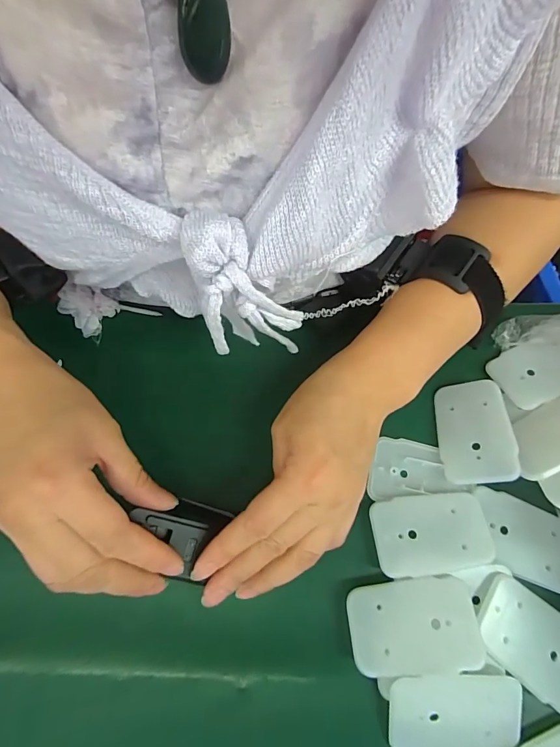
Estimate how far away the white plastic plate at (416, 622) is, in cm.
21.4
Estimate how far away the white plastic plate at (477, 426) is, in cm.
25.8
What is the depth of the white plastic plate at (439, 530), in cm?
23.6
